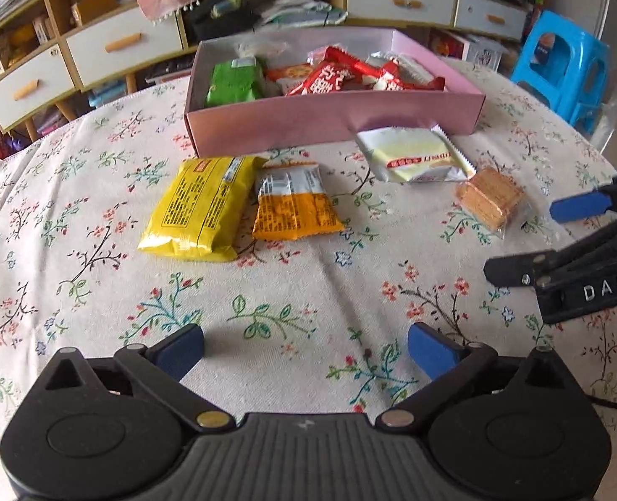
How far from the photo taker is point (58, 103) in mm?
729

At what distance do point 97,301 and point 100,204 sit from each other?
8.9 cm

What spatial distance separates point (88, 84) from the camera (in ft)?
2.40

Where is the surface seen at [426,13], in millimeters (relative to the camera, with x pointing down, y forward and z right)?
(-908, 873, 453)

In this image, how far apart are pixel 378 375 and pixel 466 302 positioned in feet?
0.22

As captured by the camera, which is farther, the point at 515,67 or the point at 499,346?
the point at 515,67

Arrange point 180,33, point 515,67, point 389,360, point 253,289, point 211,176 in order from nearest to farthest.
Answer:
point 389,360
point 253,289
point 211,176
point 180,33
point 515,67

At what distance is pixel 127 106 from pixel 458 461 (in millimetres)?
409

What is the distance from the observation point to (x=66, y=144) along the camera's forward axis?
0.27 meters

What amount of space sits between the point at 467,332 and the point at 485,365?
0.08 metres

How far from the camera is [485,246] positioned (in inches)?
7.13

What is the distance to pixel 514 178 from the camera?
22.1 cm

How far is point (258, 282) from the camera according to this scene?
16.6cm

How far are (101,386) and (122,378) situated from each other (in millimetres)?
16

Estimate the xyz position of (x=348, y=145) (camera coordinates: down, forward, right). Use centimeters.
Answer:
(-8.3, 23.7, 3.2)

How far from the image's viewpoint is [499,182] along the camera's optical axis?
18.8 centimetres

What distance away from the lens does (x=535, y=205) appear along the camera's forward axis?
204 millimetres

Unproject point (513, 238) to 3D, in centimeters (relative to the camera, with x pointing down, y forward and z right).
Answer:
(-0.9, 18.5, 14.3)

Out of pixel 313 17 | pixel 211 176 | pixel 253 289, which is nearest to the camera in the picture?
pixel 253 289

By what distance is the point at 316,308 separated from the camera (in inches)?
6.16

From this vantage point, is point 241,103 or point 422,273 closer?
point 422,273

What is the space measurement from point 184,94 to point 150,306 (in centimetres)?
25.7

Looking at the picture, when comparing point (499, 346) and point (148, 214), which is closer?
point (499, 346)
